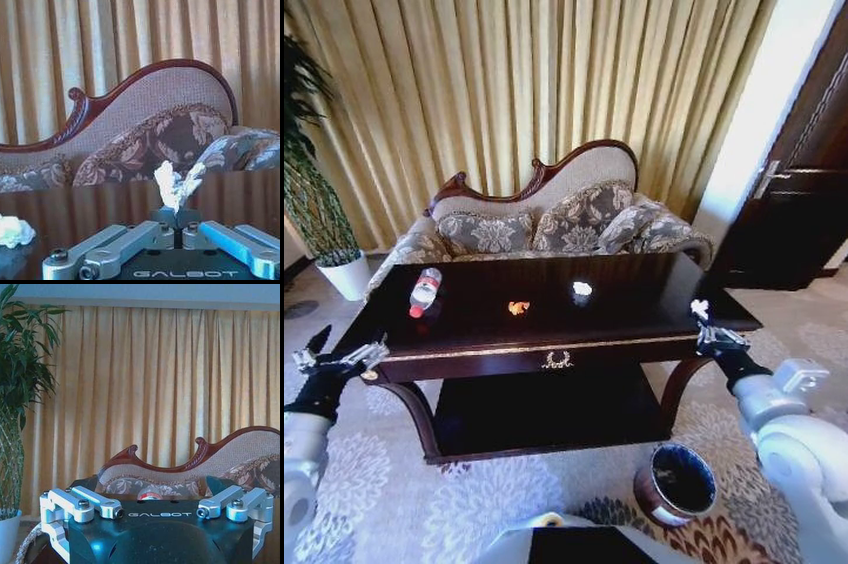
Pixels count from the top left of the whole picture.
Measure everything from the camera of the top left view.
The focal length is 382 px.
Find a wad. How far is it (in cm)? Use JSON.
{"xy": [8, 229], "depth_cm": 48.8}
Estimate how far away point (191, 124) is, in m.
1.681
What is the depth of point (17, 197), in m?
0.691
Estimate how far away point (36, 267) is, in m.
0.439
